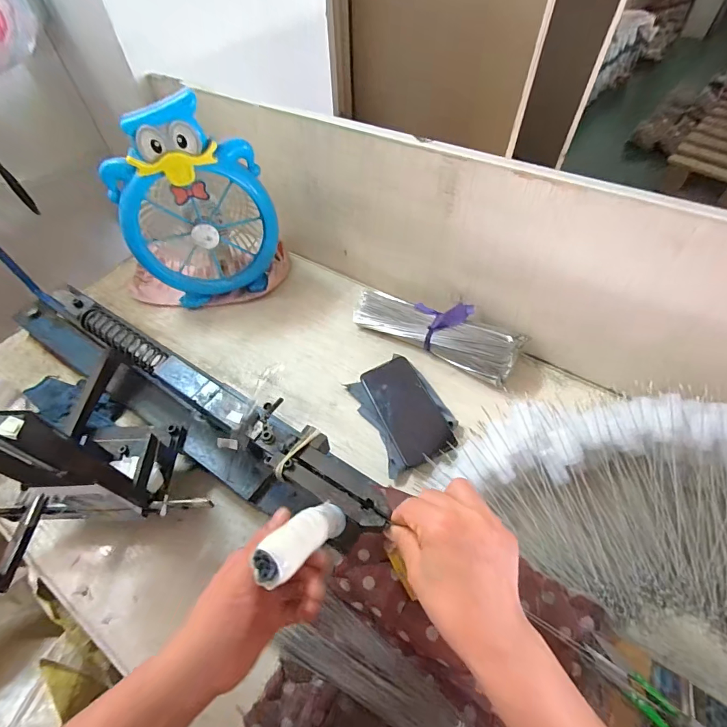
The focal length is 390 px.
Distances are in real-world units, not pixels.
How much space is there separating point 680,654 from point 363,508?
0.368 m

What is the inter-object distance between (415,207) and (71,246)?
2.814ft

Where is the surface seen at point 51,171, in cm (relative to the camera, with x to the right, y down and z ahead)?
(-66.9, -41.2, 83.1)

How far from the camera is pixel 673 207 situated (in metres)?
0.386

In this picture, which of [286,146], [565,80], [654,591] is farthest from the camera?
[565,80]

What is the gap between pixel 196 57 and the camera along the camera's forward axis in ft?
2.423

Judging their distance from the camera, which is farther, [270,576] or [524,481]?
[524,481]

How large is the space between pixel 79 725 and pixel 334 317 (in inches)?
21.49

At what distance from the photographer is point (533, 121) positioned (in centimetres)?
205.8

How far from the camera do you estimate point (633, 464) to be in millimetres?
461

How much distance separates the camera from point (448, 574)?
249mm

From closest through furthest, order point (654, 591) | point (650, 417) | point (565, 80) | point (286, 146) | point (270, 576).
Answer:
point (270, 576) < point (654, 591) < point (650, 417) < point (286, 146) < point (565, 80)

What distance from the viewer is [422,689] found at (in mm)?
369

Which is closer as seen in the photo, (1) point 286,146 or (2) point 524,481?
(2) point 524,481

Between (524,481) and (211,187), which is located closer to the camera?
(524,481)

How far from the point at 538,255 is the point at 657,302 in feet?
0.462

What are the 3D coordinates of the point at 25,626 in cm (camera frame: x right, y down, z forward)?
(-48.0, 37.3, 54.9)

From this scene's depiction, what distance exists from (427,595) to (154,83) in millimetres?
885

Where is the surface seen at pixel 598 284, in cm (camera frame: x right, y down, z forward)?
(28.1, -9.5, 46.3)

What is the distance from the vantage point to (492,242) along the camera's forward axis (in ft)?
1.715

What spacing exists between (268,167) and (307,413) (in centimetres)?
42.4

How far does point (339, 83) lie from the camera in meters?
1.421

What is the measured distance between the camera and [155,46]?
0.680 meters
